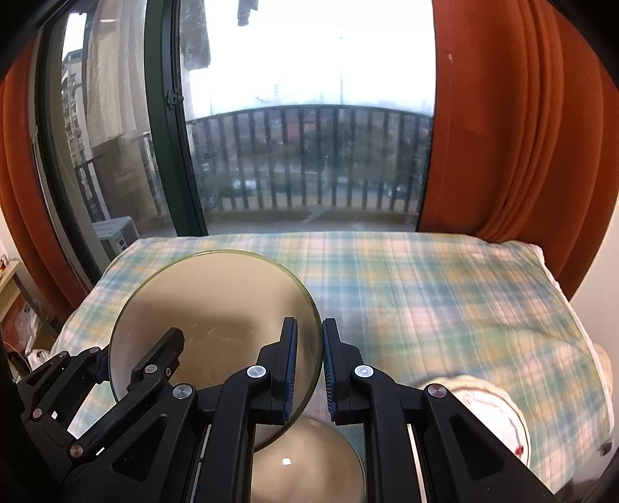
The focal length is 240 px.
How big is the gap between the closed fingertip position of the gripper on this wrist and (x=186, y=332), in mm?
90

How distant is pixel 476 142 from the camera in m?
0.364

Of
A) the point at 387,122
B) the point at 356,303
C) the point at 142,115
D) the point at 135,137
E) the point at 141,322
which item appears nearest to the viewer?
the point at 141,322

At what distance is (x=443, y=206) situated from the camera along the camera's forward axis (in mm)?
493

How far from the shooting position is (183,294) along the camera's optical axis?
0.147 metres

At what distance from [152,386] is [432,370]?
32.2 centimetres

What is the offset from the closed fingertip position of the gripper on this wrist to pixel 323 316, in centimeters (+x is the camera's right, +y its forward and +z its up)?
(2.4, 22.8, -4.5)

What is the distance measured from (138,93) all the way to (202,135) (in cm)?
37.4

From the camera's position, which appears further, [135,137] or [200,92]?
[135,137]

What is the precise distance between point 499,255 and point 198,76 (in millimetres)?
920

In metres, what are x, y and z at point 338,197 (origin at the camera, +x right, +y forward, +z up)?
(0.090, 0.662, 0.188)

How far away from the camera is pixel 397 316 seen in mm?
350

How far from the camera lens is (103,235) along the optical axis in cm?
116.0

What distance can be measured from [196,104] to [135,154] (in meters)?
0.412

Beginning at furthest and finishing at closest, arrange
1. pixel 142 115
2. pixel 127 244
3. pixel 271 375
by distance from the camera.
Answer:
pixel 127 244, pixel 142 115, pixel 271 375

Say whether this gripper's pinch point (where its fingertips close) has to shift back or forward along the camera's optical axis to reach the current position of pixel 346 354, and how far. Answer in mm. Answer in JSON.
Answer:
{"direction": "back", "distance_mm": 39}

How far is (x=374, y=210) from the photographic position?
67.6cm

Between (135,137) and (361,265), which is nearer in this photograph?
(361,265)

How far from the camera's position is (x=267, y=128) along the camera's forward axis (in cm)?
55.0

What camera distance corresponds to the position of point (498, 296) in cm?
36.0

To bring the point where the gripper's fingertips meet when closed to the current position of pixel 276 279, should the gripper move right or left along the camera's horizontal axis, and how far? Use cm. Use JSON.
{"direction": "left", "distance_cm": 2.0}

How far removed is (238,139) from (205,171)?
14.9 centimetres

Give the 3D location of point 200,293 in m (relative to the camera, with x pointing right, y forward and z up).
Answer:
(-0.073, 0.151, -0.021)

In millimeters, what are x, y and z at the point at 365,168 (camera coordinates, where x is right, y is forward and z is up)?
(158, 598, 256)

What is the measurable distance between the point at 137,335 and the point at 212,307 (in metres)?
0.058

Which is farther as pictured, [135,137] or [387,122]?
[135,137]

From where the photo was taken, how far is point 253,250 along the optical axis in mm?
495
